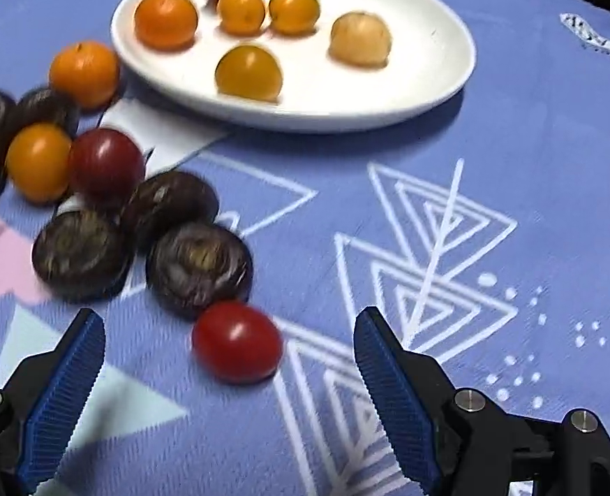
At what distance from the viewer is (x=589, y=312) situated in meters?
0.18

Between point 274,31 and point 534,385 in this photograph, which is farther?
point 274,31

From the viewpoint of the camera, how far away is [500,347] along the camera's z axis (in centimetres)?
16.9

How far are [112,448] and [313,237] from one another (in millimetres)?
122

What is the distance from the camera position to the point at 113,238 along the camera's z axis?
159mm

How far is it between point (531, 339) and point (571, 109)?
21.3cm

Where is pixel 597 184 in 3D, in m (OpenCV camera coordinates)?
(0.197, -0.035, 0.235)

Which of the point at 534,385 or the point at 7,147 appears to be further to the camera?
the point at 7,147

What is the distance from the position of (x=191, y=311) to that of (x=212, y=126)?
12.0 centimetres

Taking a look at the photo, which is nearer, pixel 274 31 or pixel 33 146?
pixel 33 146

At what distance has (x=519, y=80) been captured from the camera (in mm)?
297

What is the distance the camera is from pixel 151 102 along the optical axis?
241mm

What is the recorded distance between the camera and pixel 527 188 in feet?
0.74

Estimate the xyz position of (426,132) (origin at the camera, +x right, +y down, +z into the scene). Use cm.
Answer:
(7.5, -6.7, 24.6)

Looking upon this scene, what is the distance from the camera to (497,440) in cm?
7.2

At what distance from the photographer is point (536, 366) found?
0.16 metres

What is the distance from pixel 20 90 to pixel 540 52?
0.45 meters

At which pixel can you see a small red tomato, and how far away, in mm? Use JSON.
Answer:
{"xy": [237, 340], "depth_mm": 139}
